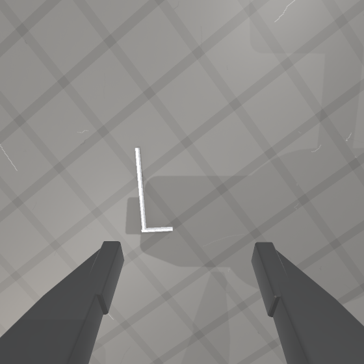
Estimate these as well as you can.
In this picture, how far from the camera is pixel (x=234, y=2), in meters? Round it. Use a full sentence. The estimated depth of pixel (x=234, y=2) from the camera is 0.13 m.
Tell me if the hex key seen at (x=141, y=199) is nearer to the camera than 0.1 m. No
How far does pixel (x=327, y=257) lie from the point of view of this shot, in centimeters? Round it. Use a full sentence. In this image, the depth of pixel (x=327, y=257) is roughly 15 cm.
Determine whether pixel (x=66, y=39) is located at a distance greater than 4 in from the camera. Yes
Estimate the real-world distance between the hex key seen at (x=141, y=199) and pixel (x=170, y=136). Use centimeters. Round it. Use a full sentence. Measured point to point, the hex key seen at (x=141, y=199) and pixel (x=170, y=136) are 5 cm apart.
